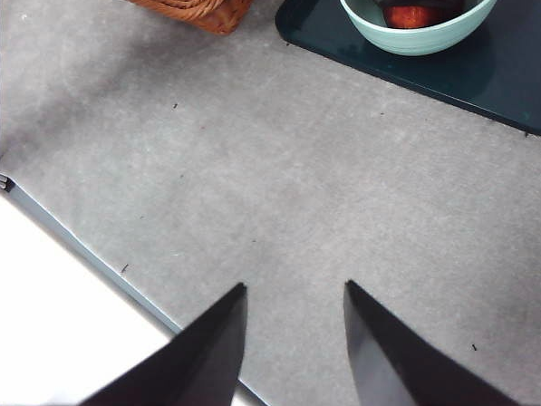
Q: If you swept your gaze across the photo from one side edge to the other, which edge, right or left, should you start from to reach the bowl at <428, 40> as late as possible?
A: Left.
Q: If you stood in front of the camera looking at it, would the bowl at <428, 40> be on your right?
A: No.
